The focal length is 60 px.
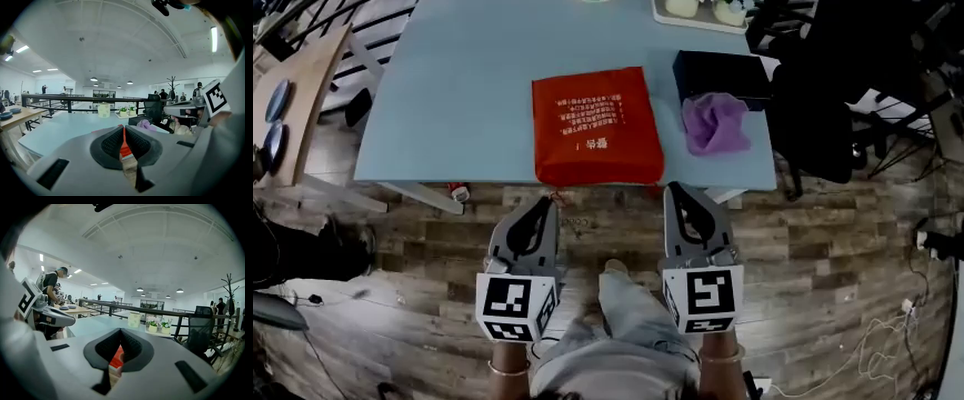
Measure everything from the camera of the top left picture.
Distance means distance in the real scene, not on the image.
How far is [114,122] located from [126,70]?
469.2 centimetres

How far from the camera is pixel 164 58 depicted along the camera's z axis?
267.6 cm

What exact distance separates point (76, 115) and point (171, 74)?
4454mm

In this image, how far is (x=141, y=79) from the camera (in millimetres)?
4809

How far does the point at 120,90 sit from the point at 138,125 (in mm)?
6350

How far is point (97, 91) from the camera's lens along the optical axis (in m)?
5.995

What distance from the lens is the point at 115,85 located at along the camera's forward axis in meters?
6.595

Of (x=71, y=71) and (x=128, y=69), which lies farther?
(x=128, y=69)

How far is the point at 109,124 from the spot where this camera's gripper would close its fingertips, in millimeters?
536

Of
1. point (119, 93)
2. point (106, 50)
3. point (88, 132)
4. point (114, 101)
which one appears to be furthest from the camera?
point (119, 93)

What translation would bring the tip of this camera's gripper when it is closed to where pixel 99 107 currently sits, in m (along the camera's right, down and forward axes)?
(-0.336, 0.090, 0.641)

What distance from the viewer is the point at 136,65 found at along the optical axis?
3823 millimetres

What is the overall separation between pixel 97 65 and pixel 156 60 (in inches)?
163.07

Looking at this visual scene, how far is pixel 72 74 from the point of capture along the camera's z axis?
2899 mm

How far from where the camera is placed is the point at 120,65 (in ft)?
12.900

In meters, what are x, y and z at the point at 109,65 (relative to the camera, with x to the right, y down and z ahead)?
(-1.015, -2.305, 3.833)

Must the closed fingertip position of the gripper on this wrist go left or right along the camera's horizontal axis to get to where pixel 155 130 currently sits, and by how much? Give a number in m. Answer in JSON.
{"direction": "right", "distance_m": 0.281}

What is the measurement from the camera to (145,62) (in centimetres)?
343.2

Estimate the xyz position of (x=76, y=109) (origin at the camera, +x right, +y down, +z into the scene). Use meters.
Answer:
(-0.817, 0.223, 0.835)

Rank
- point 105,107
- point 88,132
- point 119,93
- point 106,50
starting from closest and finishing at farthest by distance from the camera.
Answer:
point 88,132, point 105,107, point 106,50, point 119,93

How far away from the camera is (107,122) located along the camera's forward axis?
597 millimetres

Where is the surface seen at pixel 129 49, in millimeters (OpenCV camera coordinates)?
(348, -2457, 2521)

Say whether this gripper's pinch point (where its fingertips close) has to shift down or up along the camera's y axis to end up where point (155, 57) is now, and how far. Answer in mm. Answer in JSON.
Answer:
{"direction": "up", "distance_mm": 2392}

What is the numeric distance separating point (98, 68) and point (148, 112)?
460.4 cm

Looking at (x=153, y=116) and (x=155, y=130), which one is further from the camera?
(x=153, y=116)

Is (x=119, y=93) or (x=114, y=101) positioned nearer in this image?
(x=114, y=101)

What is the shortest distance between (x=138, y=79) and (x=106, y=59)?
314.0 cm
